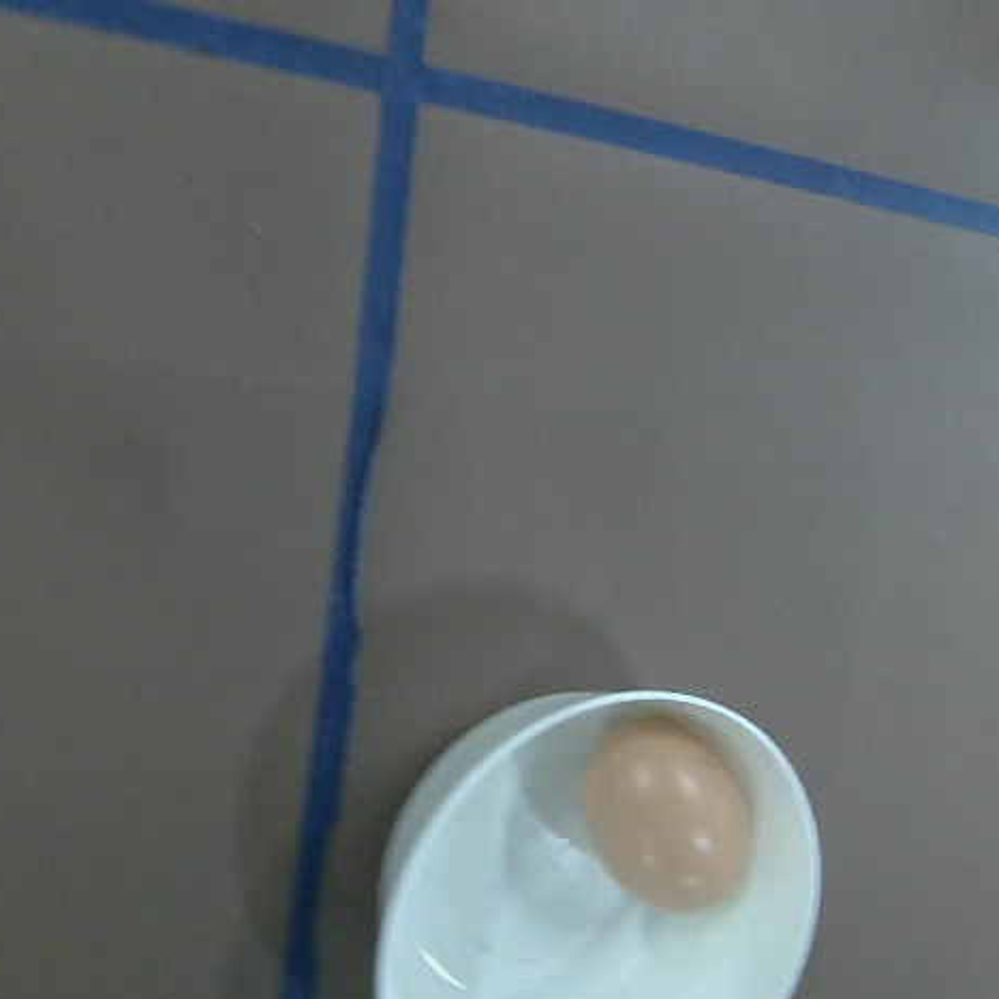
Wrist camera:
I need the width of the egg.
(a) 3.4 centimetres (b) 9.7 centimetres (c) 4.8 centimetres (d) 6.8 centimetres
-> (c) 4.8 centimetres
